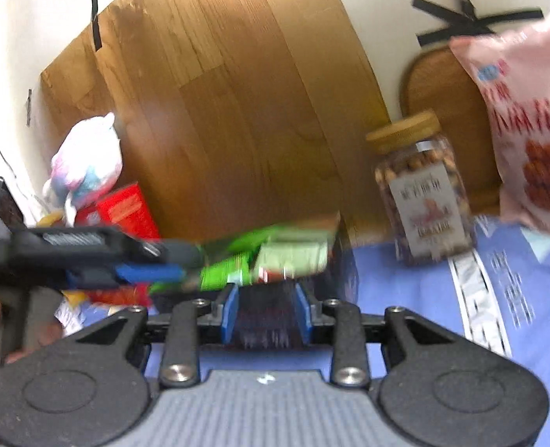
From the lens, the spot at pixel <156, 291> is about 10.9 inches away.
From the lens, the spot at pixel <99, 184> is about 15.6 inches away.
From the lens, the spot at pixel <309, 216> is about 16.6 inches away.
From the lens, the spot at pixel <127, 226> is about 16.6 inches away.
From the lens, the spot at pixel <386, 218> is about 14.9 inches away.
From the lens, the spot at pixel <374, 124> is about 13.1 inches away.
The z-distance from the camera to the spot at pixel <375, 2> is 10.7 inches.
